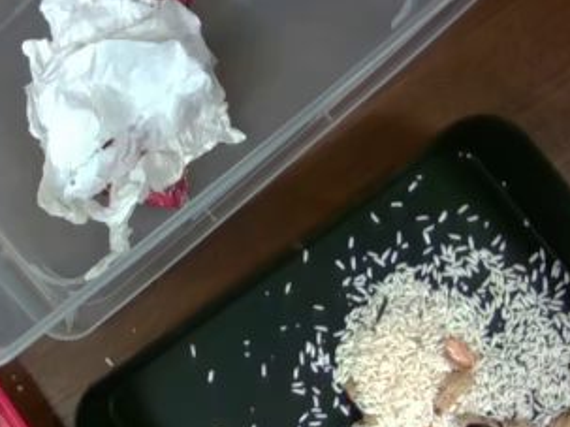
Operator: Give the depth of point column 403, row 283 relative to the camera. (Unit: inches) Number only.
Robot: 13.9
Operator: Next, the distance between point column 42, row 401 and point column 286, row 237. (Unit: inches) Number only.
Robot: 6.8
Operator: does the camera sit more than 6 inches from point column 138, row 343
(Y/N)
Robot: Y
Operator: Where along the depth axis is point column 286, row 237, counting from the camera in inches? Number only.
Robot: 13.9
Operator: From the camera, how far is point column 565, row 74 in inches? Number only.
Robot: 14.3
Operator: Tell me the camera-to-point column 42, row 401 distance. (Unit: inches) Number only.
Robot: 13.4
